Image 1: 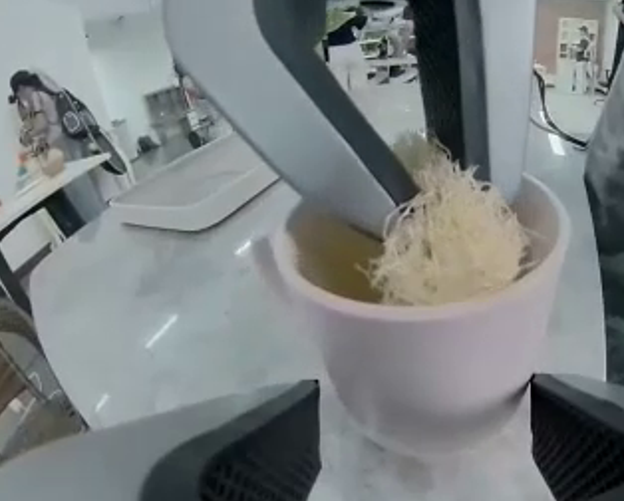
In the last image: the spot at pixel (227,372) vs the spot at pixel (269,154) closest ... The spot at pixel (269,154)
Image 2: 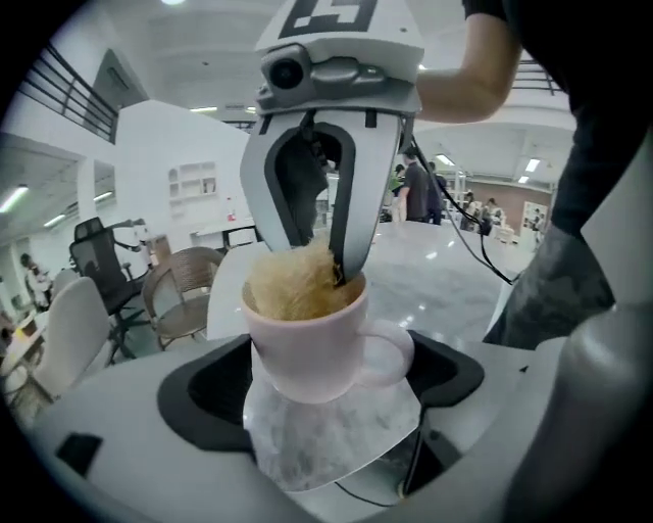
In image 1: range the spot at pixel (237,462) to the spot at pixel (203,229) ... 0.31 meters
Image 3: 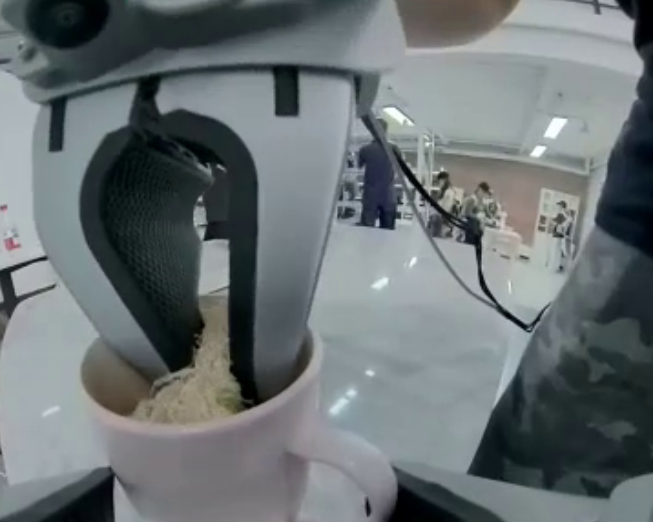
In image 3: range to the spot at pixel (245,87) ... 0.07 meters
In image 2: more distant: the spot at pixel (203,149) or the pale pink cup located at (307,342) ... The spot at pixel (203,149)
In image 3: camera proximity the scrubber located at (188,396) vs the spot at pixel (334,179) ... The scrubber located at (188,396)
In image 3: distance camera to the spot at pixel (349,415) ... 0.18 meters
